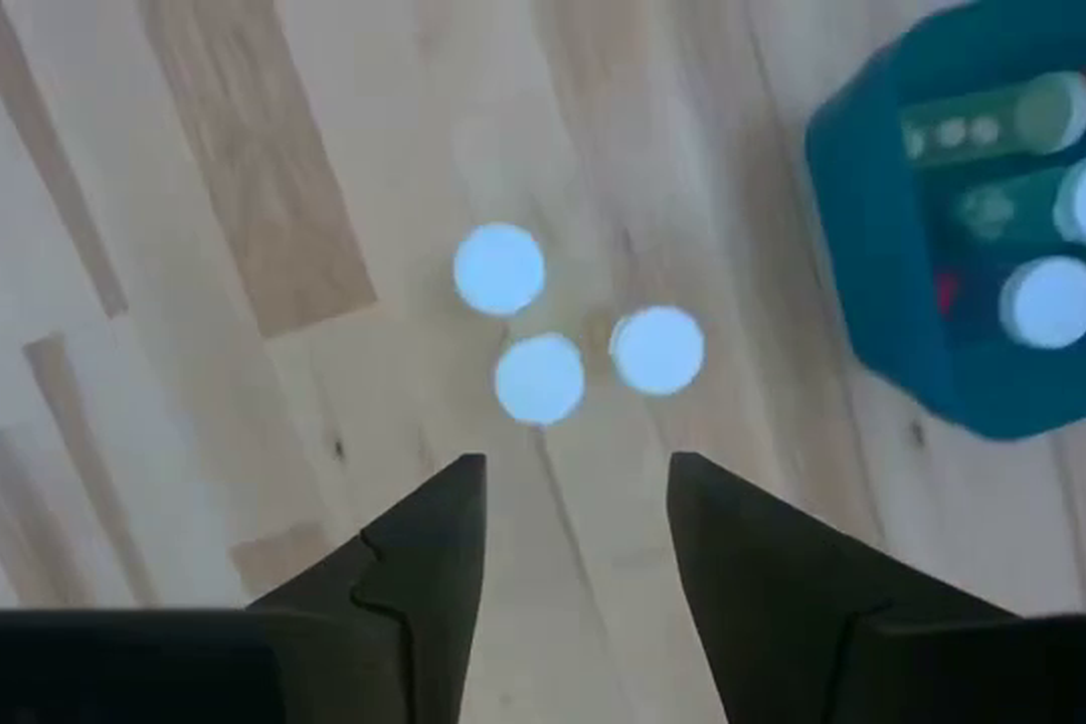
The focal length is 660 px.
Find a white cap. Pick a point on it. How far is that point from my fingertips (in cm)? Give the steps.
Where the fingertips would meet: at (584, 477), depth ≈ 10.9 cm
White cap: at (1052, 284), depth ≈ 19.2 cm
Forward = object depth − fingertip depth = 19.2 − 10.9 = 8.3 cm
Right of the fingertips ≈ 14.8 cm
Down from the fingertips ≈ -4.3 cm
Distance = √(forward² + right² + down²) = √(8.3² + 14.8² + (-4.3)²) = 17.5 cm
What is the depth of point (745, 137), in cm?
24.6
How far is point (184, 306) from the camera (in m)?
0.247
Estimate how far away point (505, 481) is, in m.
0.261
